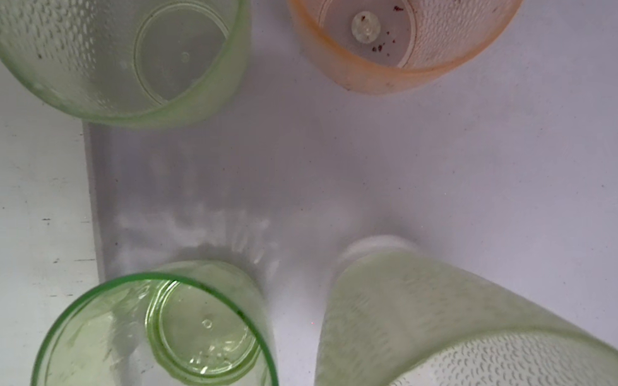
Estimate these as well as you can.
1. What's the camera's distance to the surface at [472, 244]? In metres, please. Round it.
around 0.20 m
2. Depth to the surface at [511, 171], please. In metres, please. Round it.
around 0.20 m
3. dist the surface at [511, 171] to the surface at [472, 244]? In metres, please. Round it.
around 0.04 m
